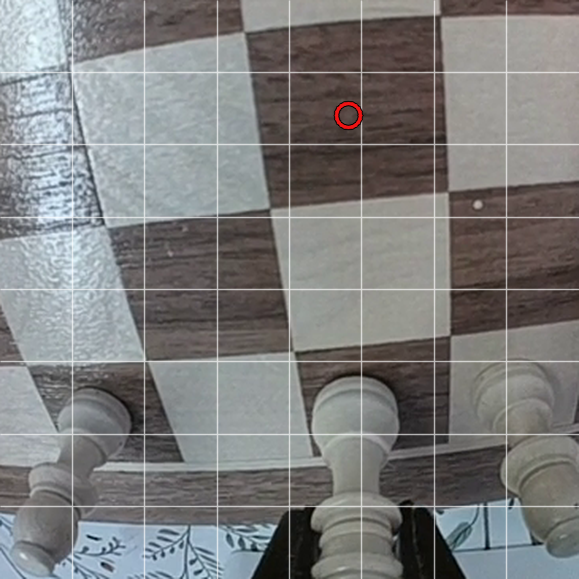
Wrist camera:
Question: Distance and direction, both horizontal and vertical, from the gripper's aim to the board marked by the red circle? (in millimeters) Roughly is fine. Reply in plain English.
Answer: Approximately 1 millimeter left and 71 millimeters up.

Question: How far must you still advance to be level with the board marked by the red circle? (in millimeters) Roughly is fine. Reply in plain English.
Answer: I'd say 24 millimeters.

